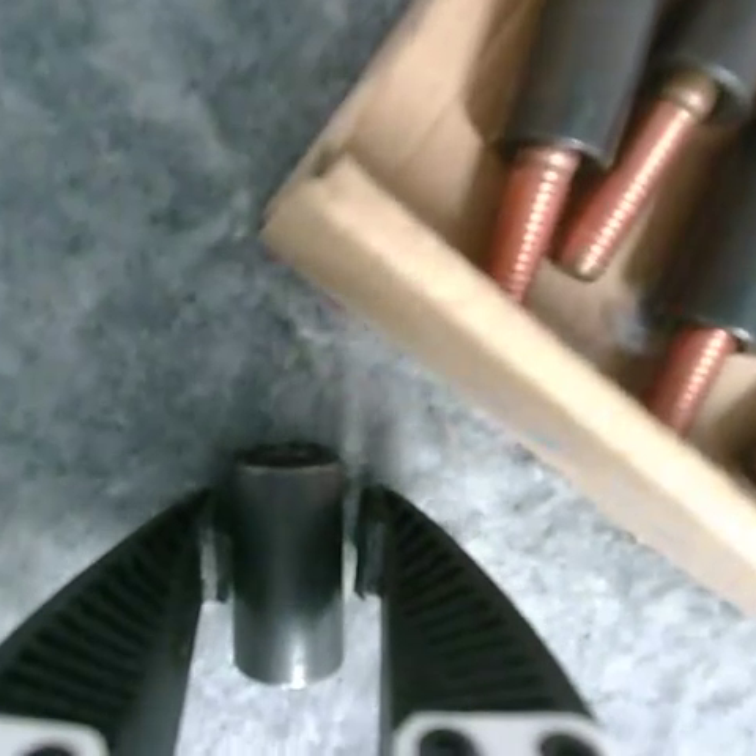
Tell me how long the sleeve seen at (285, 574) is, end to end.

Maybe 3.5 cm.

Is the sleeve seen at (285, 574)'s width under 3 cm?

Yes

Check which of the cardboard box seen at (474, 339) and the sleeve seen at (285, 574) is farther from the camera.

The sleeve lies farther out.

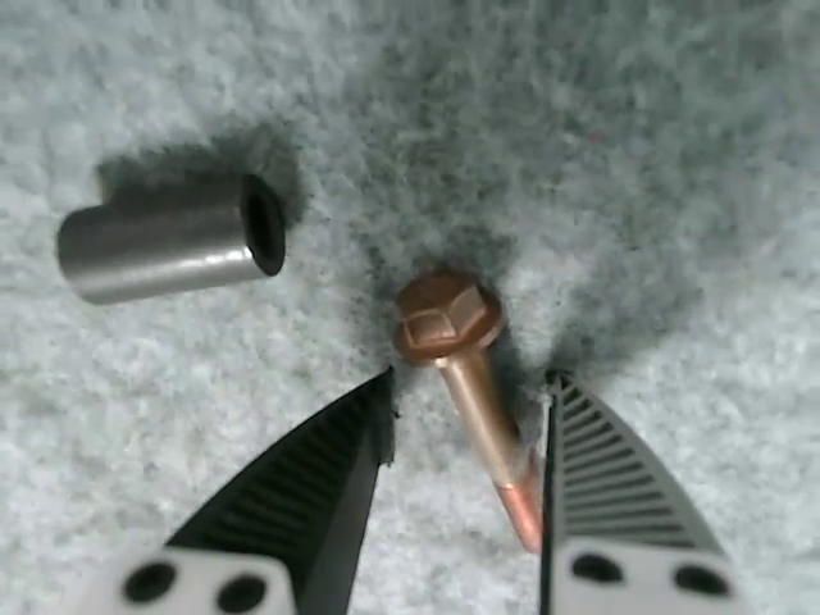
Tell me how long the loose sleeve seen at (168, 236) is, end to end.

Maybe 4.4 cm.

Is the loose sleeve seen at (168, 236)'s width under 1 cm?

No

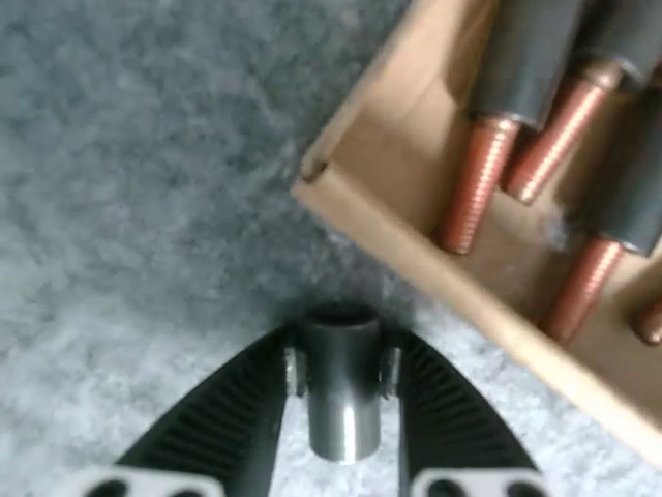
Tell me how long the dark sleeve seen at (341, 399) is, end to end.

Maybe 3.4 cm.

